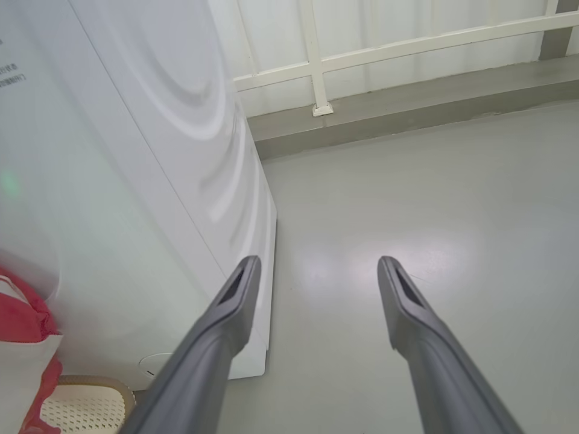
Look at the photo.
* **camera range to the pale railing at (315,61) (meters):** 0.901
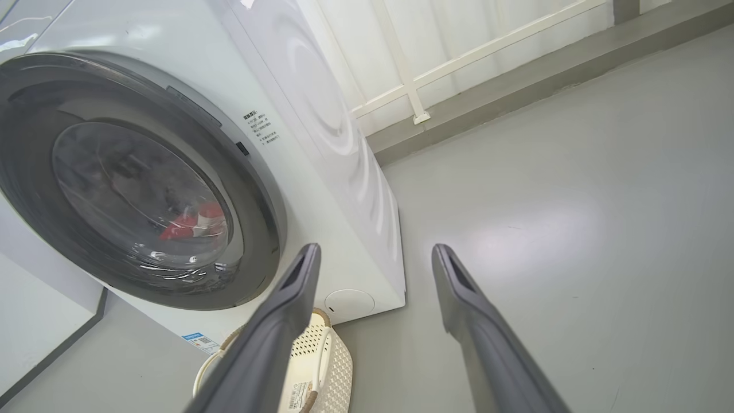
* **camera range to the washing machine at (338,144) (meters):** 0.566
